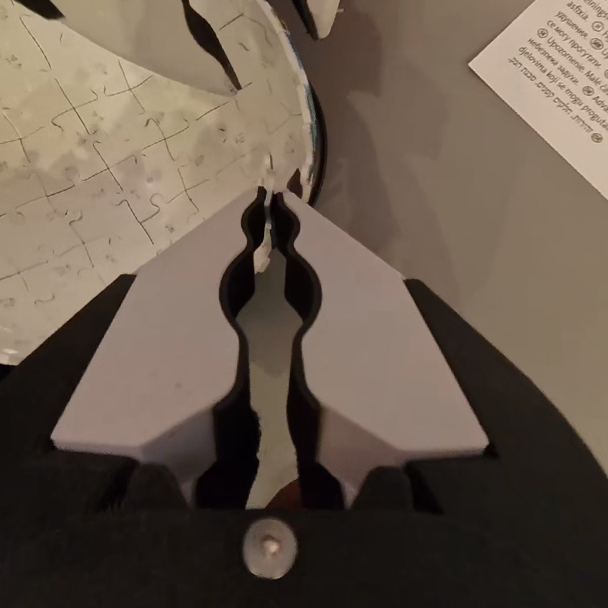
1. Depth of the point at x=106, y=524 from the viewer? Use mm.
54 mm
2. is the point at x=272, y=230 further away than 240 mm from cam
No
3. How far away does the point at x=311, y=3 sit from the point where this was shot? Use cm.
10.6 cm
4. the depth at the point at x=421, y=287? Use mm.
96 mm
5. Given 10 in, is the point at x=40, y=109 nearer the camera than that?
Yes
